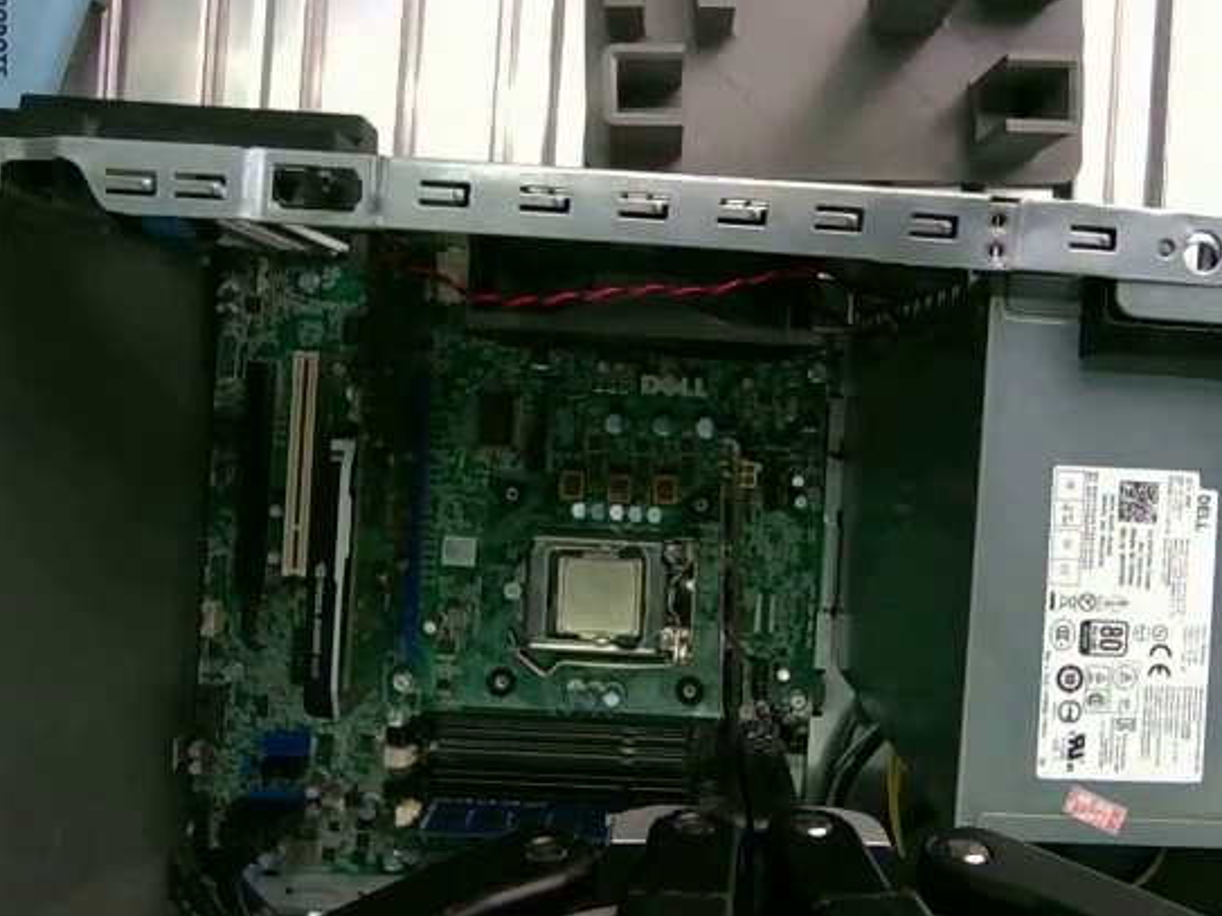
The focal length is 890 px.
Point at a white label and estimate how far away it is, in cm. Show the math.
Location: (1126, 620)
Edge pixels: (1117, 782), (1137, 469)
Size in pixels = √((1137 - 1117)² + (782 - 469)²) = 314 px
True size ≈ 7.8 cm
Depth = focal length × true size / size in pixels = 890 × 7.8 / 314 = 22.1 cm
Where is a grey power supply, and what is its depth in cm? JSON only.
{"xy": [1022, 439], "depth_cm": 21.8}
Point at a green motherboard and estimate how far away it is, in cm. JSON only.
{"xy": [482, 467], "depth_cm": 35.3}
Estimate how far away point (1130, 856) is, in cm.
30.1
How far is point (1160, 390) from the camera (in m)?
0.219
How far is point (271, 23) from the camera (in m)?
0.361
